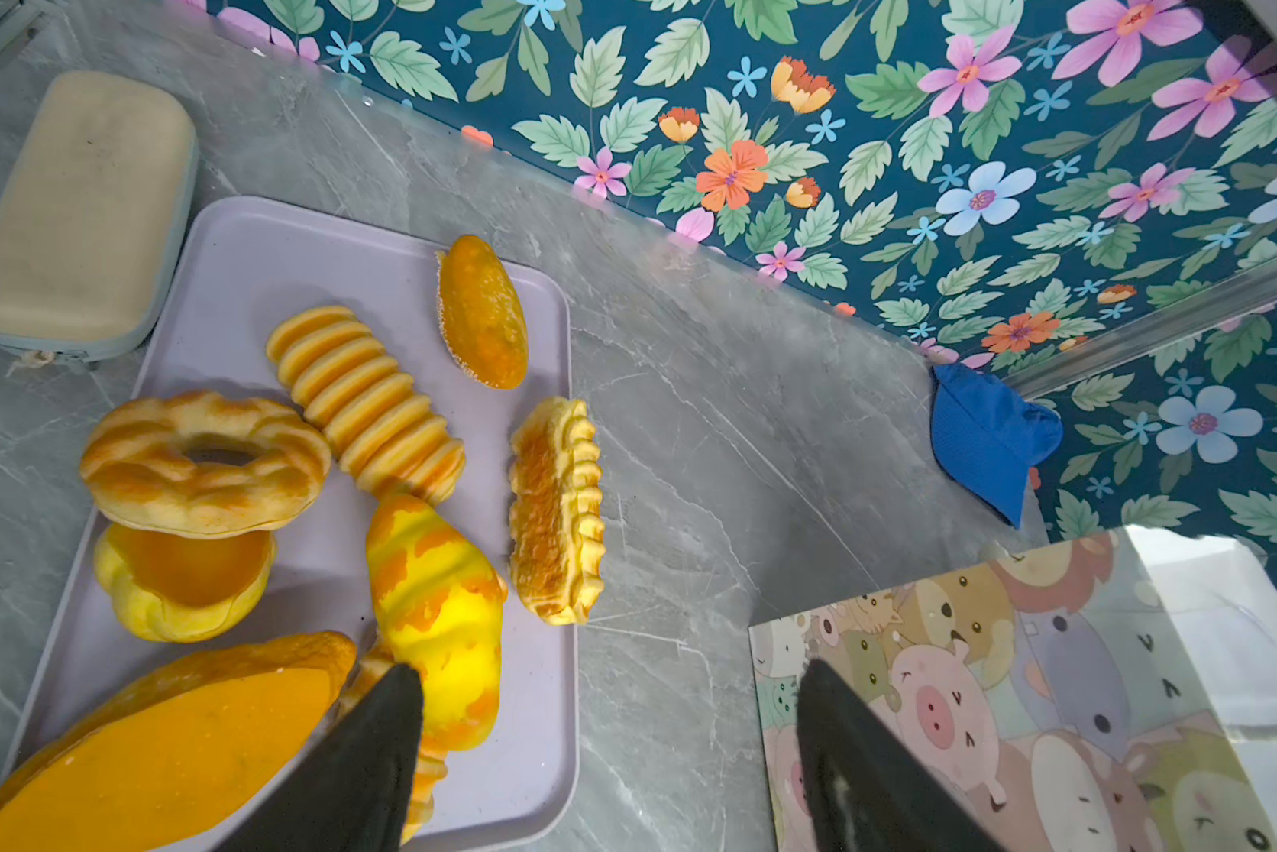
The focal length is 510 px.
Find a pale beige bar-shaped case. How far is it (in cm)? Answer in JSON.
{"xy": [81, 245], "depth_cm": 28.1}
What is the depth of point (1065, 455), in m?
0.73
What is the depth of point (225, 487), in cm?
24.7
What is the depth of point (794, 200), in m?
0.56
